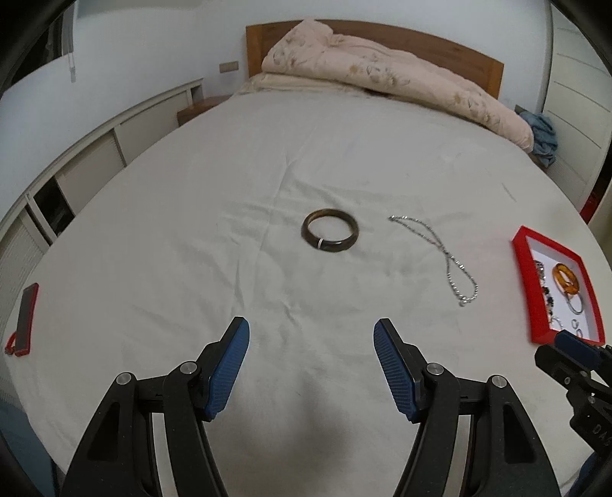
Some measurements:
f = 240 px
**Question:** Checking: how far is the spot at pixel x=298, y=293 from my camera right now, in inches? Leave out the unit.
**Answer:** 9.7

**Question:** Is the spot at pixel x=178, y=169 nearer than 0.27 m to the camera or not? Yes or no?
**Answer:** No.

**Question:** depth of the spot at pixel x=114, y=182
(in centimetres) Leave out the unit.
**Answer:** 46.4

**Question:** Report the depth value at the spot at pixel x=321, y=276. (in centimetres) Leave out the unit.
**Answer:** 25.9

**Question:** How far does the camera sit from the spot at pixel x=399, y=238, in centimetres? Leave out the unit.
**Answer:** 29.9

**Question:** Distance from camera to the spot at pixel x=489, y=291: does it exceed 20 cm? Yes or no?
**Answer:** Yes.

